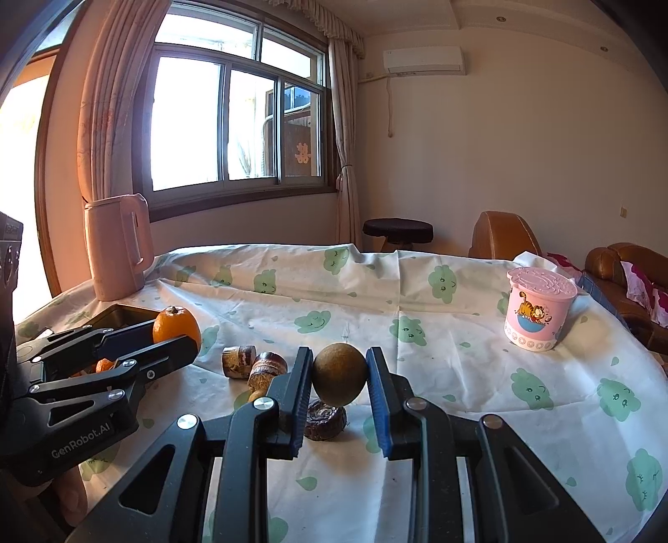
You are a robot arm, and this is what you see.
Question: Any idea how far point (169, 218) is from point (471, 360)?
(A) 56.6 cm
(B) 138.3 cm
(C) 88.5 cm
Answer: (B)

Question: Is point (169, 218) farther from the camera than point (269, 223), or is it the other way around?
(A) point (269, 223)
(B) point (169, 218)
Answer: (A)

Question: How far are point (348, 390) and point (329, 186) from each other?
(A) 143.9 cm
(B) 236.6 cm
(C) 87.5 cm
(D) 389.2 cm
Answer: (B)

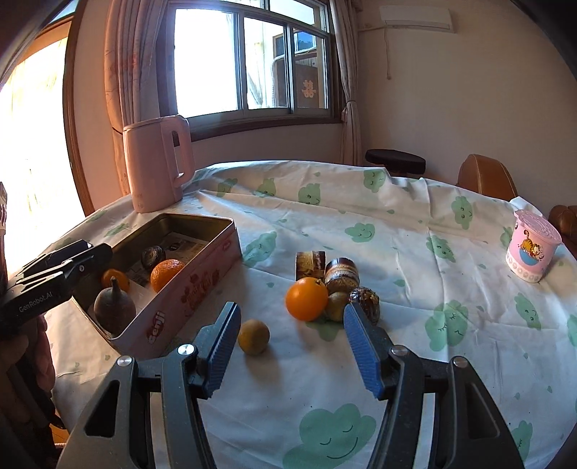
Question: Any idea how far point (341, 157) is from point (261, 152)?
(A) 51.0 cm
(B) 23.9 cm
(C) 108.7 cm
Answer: (C)

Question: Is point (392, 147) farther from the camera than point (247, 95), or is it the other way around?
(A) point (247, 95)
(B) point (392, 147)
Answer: (B)

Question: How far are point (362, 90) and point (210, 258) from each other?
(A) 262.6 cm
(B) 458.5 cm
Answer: (A)

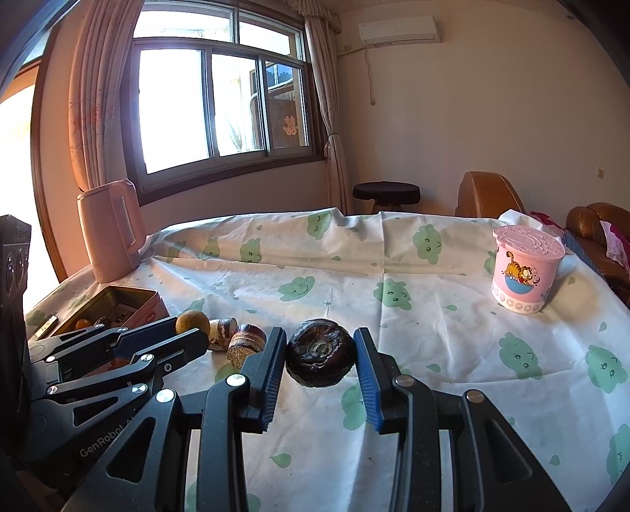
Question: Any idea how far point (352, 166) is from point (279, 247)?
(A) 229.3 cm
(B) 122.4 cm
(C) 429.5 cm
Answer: (A)

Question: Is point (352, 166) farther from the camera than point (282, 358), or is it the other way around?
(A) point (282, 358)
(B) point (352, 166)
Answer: (B)

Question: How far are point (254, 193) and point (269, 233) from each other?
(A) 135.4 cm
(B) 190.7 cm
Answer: (A)

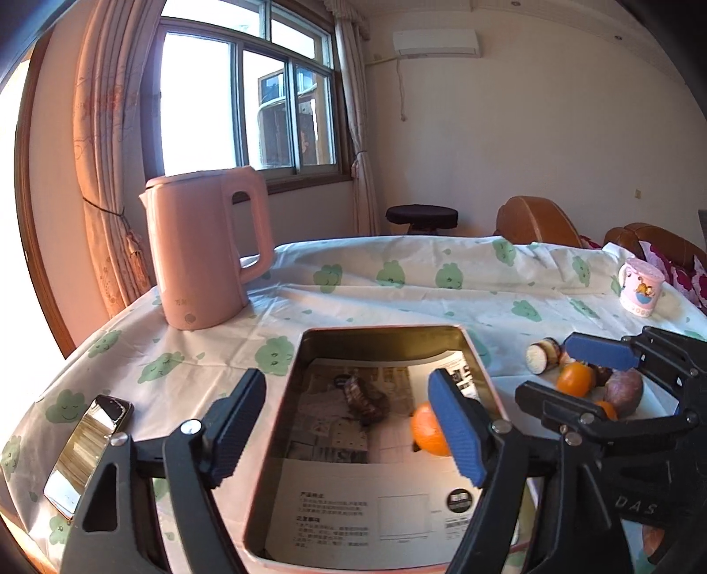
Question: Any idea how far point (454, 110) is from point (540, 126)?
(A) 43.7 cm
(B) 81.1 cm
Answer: (B)

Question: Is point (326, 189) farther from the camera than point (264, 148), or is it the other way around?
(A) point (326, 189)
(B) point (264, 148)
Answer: (A)

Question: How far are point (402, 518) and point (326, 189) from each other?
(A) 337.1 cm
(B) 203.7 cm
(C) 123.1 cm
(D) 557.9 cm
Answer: (B)

